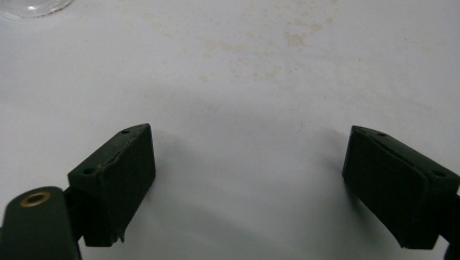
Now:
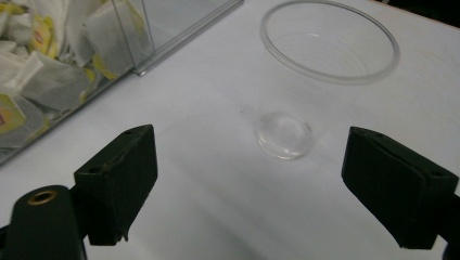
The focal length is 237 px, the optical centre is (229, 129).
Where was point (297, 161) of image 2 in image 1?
[52, 17]
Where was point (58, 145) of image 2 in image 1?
out of view
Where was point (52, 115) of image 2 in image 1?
out of view
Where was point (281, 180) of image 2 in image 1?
[24, 40]
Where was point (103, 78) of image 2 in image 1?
out of view
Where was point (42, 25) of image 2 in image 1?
out of view
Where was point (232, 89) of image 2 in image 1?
out of view
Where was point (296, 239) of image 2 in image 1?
[32, 93]
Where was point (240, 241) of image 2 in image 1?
out of view
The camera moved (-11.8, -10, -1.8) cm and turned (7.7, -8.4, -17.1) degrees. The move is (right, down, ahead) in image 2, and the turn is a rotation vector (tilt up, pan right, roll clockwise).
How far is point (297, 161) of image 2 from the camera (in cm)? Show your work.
Match in image 1: (52, 17)
Lens distortion: small
Without the rotation = (52, 17) rotated by (-7.7, 8.4, 17.1) degrees = (139, 25)
Disparity in x = 139 − 297 = -158 px
Pixels from centre = 139 − 229 = -90 px
Depth = (focal length × move right − pixels from centre × move ahead) ÷ disparity = (237 × (-11.8) − (-90) × (-1.8)) ÷ (-158) = (-2796.6 − 162) ÷ (-158) = -2958.6 ÷ (-158) = 18.7 cm
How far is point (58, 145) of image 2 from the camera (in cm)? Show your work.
Match in image 1: out of view, so can't triangulate
Estimated depth ≈ 18.3 cm
